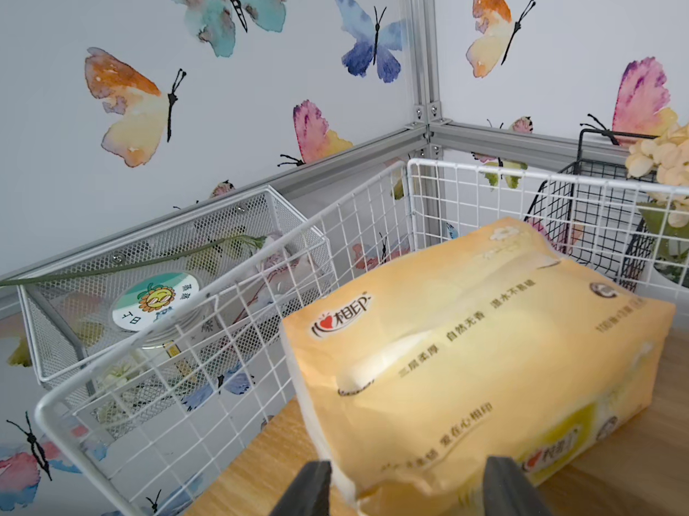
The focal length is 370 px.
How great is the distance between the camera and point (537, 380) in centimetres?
10.4

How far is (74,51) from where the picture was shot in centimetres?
42.1

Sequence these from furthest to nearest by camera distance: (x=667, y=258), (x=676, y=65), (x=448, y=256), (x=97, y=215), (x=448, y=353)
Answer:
(x=97, y=215), (x=676, y=65), (x=667, y=258), (x=448, y=256), (x=448, y=353)

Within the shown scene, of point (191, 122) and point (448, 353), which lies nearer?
point (448, 353)

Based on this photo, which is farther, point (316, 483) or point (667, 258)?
point (667, 258)

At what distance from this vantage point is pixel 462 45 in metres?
0.544

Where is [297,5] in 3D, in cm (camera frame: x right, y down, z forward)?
(-5.5, -30.2, 50.2)

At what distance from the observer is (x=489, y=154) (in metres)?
0.539

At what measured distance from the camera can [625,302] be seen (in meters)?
0.116

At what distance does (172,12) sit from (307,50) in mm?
160

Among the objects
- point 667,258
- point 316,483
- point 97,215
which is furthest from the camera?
point 97,215

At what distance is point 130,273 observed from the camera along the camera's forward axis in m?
0.439

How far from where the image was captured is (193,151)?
50.3 cm

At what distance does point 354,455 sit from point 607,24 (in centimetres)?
49.8

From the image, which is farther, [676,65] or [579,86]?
[579,86]

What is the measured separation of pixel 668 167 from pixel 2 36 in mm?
594

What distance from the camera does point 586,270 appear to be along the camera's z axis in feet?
0.442

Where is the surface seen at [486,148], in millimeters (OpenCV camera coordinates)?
(218, -156, 543)

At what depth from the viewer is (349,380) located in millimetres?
125

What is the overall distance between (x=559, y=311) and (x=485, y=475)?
0.059 metres

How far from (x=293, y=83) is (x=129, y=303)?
33.4cm

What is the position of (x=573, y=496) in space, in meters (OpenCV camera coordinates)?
(0.081, 0.079, 0.117)

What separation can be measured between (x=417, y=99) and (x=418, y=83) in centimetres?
2.4
